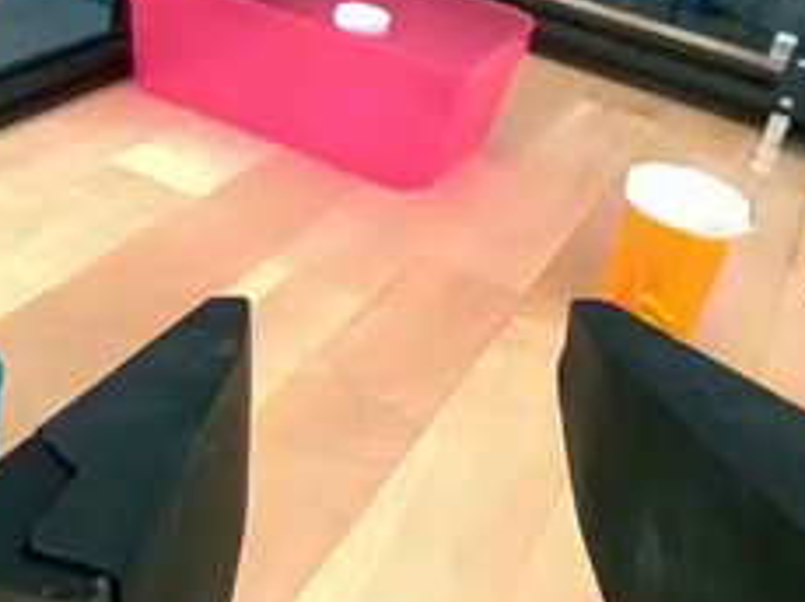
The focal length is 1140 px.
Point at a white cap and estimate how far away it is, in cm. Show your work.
Location: (680, 194)
Endpoints: (627, 179), (750, 220)
Size in pixels = √((750 − 627)² + (220 − 179)²) = 130 px
Real size ≈ 4.7 cm
Depth = focal length × real size ÷ size in pixels = 1140 × 4.7 ÷ 130 = 41.2 cm
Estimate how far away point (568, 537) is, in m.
0.34
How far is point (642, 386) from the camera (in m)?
0.08
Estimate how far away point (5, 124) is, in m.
0.52
